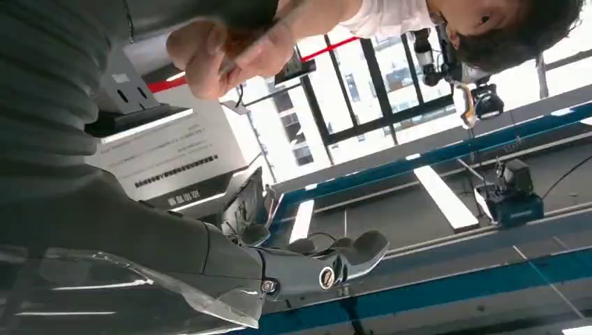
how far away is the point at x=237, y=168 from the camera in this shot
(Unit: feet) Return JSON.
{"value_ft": 16.1}
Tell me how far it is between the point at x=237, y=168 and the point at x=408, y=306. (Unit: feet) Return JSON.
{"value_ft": 11.4}
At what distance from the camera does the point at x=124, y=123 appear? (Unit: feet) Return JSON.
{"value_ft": 3.1}
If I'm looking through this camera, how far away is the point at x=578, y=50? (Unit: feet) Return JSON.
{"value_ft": 12.6}
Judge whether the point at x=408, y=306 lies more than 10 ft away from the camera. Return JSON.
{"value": false}
